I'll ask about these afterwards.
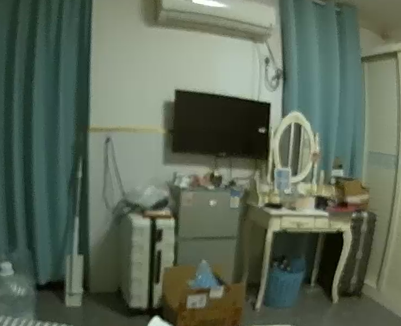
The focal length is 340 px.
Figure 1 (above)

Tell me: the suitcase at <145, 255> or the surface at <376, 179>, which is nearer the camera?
the suitcase at <145, 255>
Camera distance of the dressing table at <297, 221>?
about 2.15 metres
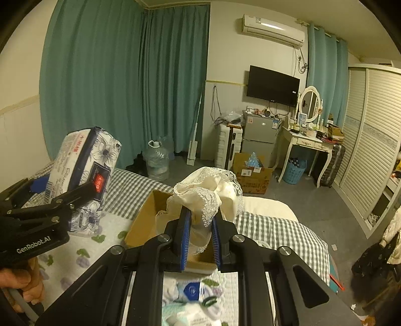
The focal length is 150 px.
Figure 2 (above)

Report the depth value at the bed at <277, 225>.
about 0.46 metres
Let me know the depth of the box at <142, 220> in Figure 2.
about 0.38 metres
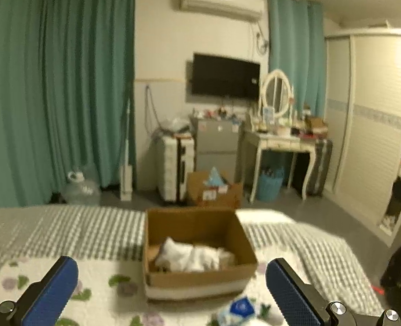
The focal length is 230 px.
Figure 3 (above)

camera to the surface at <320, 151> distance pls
about 2.27 metres
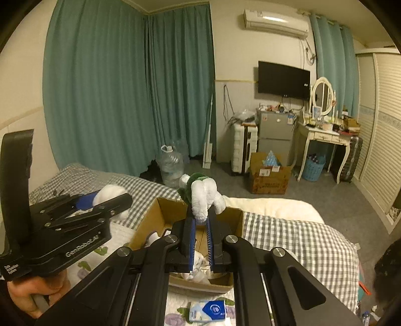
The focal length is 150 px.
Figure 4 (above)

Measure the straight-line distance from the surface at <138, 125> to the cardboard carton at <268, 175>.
about 1.61 metres
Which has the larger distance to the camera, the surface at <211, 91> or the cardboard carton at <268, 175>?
the surface at <211, 91>
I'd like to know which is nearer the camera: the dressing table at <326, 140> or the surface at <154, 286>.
the surface at <154, 286>
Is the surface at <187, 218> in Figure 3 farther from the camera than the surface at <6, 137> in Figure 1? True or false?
false
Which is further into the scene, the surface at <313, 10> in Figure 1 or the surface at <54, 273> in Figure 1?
the surface at <313, 10> in Figure 1
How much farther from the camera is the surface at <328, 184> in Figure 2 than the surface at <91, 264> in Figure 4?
1.48 metres
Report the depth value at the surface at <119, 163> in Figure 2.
about 1.70 metres
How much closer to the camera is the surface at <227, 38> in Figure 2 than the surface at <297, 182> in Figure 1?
1.02 metres
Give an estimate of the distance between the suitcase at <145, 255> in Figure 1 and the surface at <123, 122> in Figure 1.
about 0.90 metres
